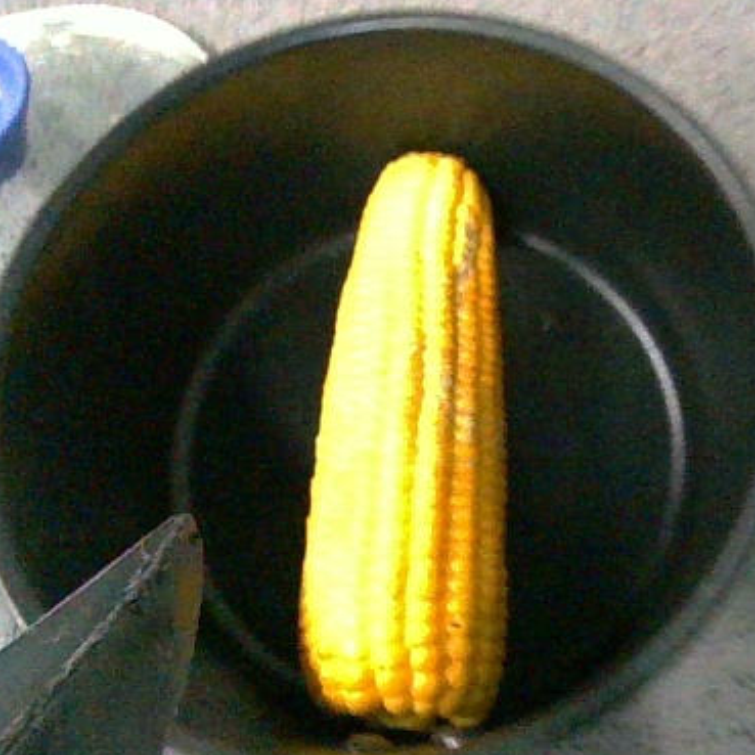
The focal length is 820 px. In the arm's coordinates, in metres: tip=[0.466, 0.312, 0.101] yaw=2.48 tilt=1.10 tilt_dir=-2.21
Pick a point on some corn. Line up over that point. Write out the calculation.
Corn: pixel (402, 588)
Going straight down, the gripper lands at: (513, 708)
Offset right in the picture ~ -0.026 m
Offset up in the picture ~ 0.018 m
Picture right, in the arm's axes = (cos(yaw), sin(yaw)) = (cos(2.48), sin(2.48)) = (-0.789, 0.614)
Picture up, in the arm's axes = (-sin(yaw), cos(yaw)) = (-0.614, -0.789)
Move = offset right * picture right + offset up * picture up = -0.026 * (-0.789, 0.614) + 0.018 * (-0.614, -0.789) = (0.009, -0.030) m
Goal = tip + move = (0.466, 0.312) + (0.009, -0.030) = (0.475, 0.282) m
Distance to move = sqrt(0.009**2 + (-0.030)**2) = 0.031 m
Lined up already (within 0.02 m)? 0.031 >= 0.02, so no
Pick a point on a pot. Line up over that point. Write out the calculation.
Pot: pixel (156, 332)
Going straight down, the gripper lands at: (513, 708)
Offset right in the picture ~ -0.101 m
Offset up in the picture ~ 0.096 m
Picture right, in the arm's axes = (cos(yaw), sin(yaw)) = (cos(2.48), sin(2.48)) = (-0.789, 0.614)
Picture up, in the arm's axes = (-sin(yaw), cos(yaw)) = (-0.614, -0.789)
Move = offset right * picture right + offset up * picture up = -0.101 * (-0.789, 0.614) + 0.096 * (-0.614, -0.789) = (0.021, -0.138) m
Goal = tip + move = (0.466, 0.312) + (0.021, -0.138) = (0.487, 0.174) m
Distance to move = sqrt(0.021**2 + (-0.138)**2) = 0.140 m
Lined up already (within 0.02 m)? 0.140 >= 0.02, so no
